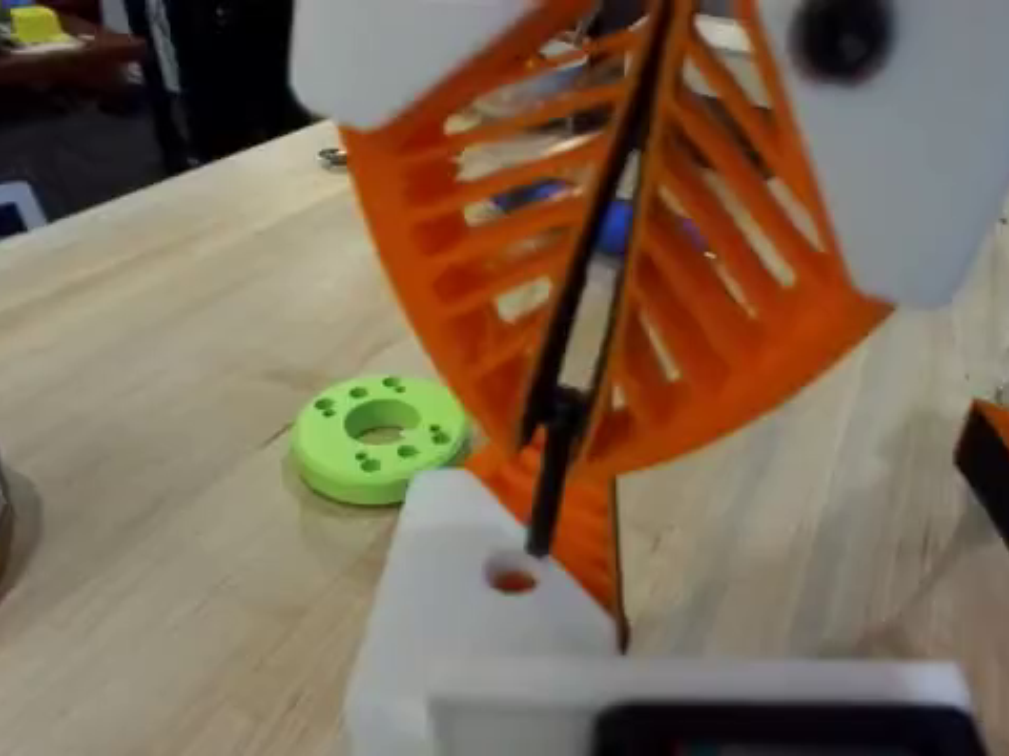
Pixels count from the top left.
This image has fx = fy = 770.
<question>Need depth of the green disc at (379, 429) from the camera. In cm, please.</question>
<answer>42.0cm</answer>
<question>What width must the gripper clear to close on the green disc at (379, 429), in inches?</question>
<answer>3.4in</answer>
